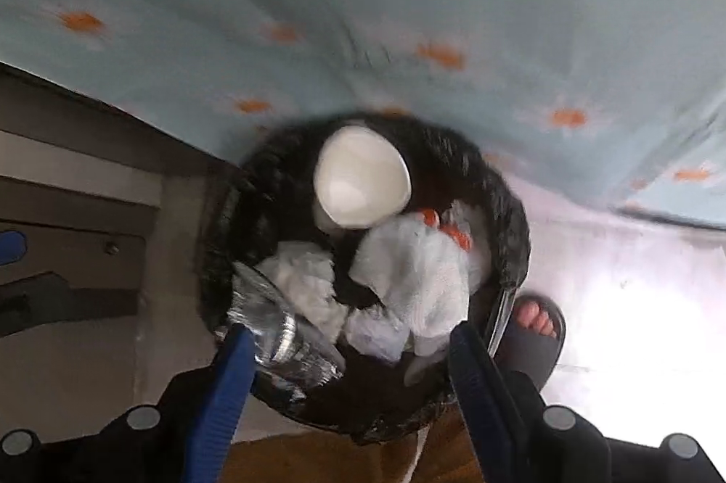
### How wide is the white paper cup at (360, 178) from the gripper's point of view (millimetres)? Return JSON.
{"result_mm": 73}

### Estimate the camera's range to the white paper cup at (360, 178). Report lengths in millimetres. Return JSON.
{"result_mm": 332}

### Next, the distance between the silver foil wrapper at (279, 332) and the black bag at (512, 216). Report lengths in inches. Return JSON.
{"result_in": 7}

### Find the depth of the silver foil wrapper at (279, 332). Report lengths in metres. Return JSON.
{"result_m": 0.29}

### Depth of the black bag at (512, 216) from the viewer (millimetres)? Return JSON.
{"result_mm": 273}

